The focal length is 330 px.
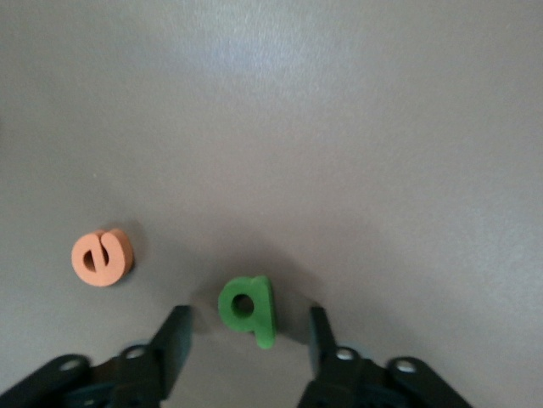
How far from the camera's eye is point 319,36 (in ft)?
0.455

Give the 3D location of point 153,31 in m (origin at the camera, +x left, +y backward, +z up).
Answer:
(0.053, -0.142, 0.076)

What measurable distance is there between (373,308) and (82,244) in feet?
0.448

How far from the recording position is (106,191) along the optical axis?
0.499ft

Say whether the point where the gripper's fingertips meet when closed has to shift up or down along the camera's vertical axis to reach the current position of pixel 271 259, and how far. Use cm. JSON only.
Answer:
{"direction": "up", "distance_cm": 3.5}

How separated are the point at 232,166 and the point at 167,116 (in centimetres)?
3.7

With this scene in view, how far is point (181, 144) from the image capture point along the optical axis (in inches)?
5.81

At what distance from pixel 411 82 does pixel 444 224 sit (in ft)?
0.209

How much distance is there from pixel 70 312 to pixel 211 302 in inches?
2.80

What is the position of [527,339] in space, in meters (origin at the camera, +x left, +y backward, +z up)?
(-0.118, -0.151, -0.062)

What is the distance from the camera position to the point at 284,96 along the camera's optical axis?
14.3 cm

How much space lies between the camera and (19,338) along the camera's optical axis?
0.538 feet

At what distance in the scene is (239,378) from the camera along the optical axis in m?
0.161

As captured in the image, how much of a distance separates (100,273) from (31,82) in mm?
92

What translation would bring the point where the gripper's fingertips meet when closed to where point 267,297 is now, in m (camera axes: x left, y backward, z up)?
(-0.008, 0.018, 0.019)

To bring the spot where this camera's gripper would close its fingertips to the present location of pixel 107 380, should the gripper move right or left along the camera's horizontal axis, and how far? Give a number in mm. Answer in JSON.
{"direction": "left", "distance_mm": 44}

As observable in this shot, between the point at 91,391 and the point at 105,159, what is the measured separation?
0.095 meters

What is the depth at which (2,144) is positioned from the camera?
0.498 ft

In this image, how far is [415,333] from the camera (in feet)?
0.503

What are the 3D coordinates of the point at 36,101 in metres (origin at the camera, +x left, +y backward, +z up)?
(0.108, -0.148, 0.047)

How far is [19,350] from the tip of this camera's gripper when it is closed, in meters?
0.119

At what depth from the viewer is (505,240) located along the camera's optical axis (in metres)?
0.146
